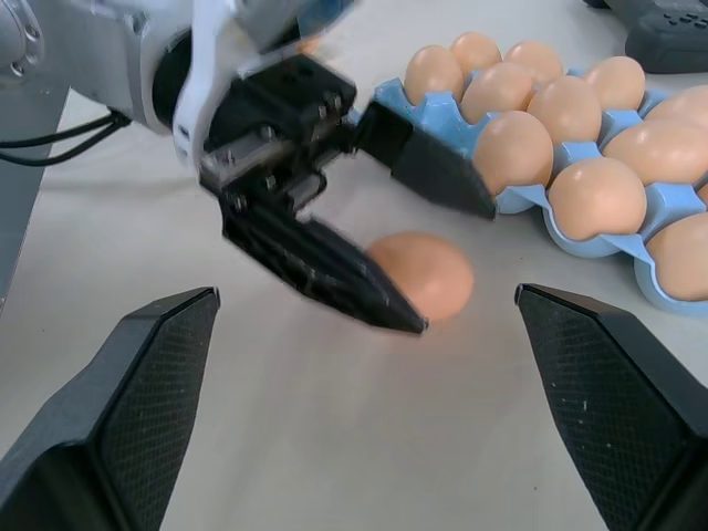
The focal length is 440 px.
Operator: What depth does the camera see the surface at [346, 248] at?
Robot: About 0.136 meters from the camera.
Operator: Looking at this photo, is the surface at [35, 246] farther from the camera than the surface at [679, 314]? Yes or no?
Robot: yes
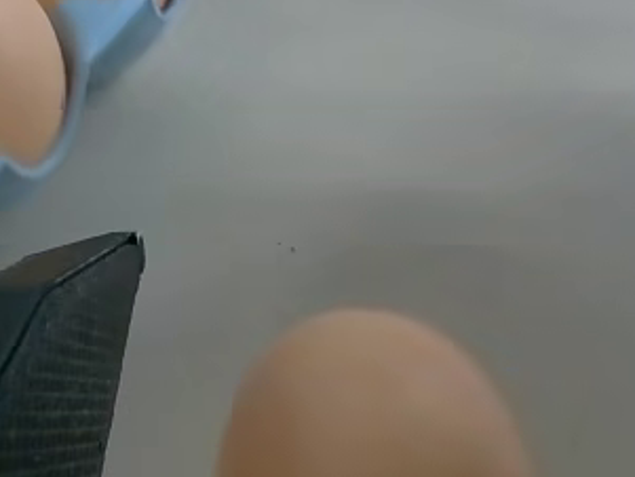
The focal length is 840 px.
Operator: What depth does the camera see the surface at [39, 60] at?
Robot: About 0.135 meters from the camera.
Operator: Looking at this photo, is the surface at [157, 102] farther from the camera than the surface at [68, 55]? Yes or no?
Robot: yes
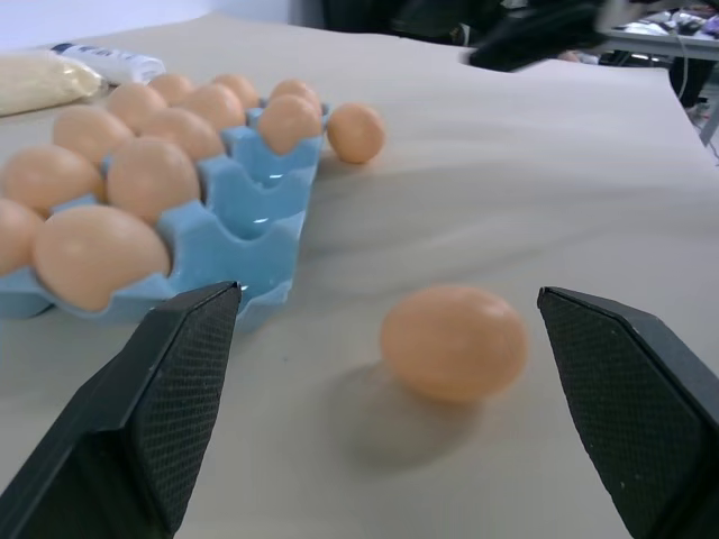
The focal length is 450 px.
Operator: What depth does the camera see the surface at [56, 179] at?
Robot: About 0.187 meters from the camera.
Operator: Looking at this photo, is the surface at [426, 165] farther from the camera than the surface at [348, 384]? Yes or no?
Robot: yes
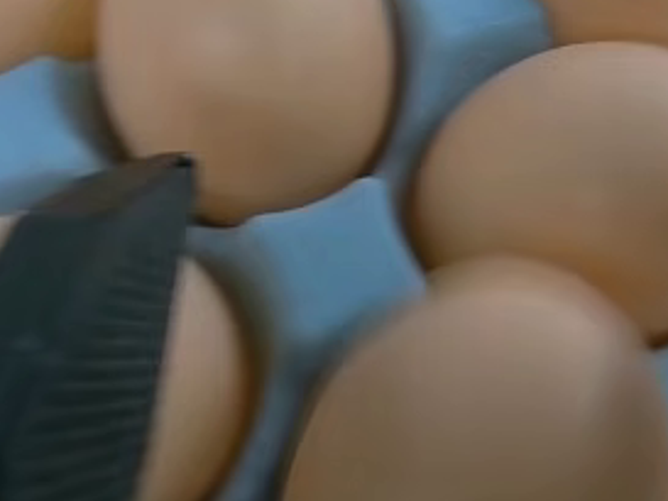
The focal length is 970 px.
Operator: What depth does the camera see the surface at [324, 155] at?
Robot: About 0.124 meters from the camera.
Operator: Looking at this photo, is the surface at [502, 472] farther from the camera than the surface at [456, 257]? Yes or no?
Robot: no
